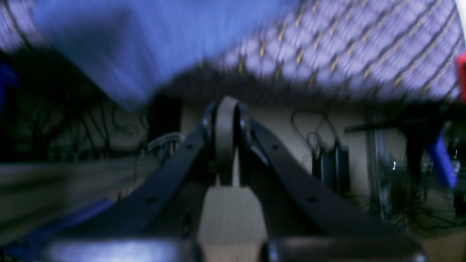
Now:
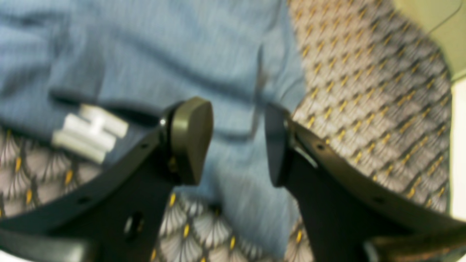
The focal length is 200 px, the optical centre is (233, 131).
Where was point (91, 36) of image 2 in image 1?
out of view
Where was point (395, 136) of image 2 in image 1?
out of view
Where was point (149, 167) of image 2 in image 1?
on the gripper
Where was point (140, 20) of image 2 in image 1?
out of view
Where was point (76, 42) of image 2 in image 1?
out of view
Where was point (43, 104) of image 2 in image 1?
out of view
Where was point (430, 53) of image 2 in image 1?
out of view
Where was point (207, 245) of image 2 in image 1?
out of view
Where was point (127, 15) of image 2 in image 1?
out of view
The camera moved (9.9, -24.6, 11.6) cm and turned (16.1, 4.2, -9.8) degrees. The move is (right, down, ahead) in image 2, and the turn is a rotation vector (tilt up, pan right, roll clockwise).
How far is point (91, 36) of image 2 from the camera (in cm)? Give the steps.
In image 1: out of view, so can't triangulate
Depth by eye ≈ 18.6 cm
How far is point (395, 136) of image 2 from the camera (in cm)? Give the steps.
In image 1: out of view, so can't triangulate
Depth by eye ≈ 24.2 cm
